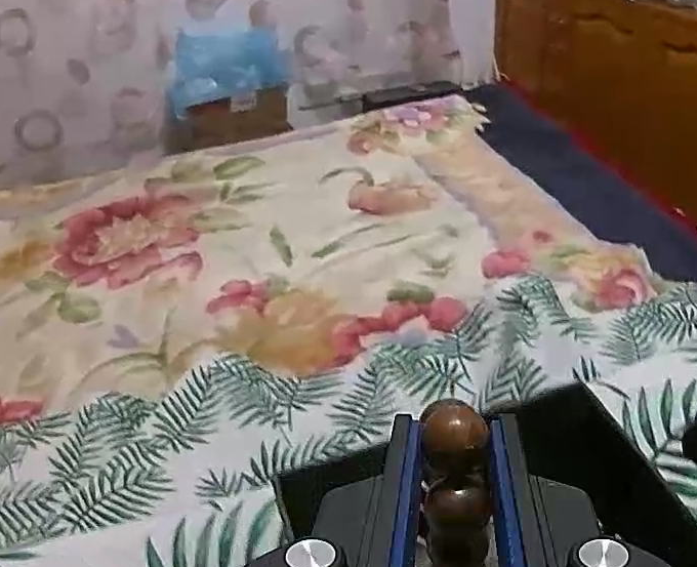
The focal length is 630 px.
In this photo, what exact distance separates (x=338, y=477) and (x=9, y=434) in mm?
615

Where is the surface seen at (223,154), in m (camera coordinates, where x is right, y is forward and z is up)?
(-0.260, 1.263, 0.261)

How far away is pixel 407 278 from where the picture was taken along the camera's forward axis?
2.874ft

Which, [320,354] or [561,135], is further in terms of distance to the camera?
[561,135]

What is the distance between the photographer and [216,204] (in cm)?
111.1

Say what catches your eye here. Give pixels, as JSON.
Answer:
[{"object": "bracelet", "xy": [455, 504]}]

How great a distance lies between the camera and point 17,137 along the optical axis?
1.757 meters

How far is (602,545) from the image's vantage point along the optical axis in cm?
7.6

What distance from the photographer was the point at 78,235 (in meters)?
1.062

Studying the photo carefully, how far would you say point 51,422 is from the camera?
2.193 ft

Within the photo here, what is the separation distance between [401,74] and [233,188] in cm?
112.7

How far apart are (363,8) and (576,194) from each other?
3.948 ft

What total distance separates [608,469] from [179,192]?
3.449 ft

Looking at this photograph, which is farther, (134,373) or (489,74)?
(489,74)

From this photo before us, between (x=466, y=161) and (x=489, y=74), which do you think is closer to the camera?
(x=466, y=161)

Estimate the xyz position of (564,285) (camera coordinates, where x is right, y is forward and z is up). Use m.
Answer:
(0.293, 0.825, -0.003)

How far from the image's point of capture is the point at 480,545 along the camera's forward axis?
0.118 m

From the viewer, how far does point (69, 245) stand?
3.416ft
